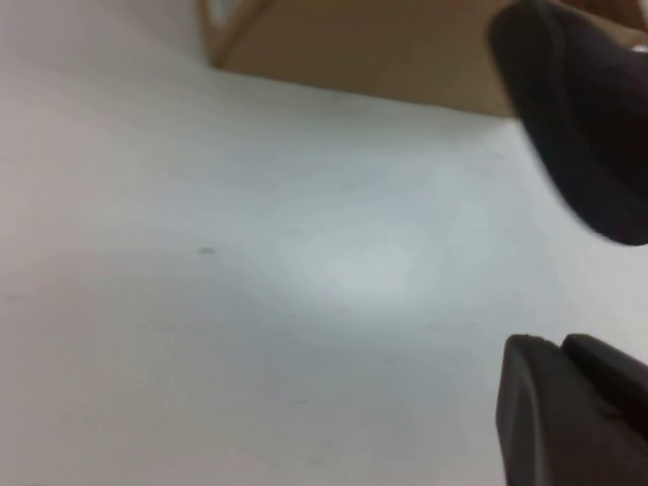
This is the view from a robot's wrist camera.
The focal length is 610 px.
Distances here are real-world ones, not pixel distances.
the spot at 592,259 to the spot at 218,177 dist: 14 in
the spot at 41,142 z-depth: 11 in
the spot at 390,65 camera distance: 16 in
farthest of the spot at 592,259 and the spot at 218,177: the spot at 592,259
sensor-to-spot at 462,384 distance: 15 in
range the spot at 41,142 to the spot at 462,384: 11 in
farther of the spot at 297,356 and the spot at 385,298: the spot at 385,298
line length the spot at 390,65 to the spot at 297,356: 8 in
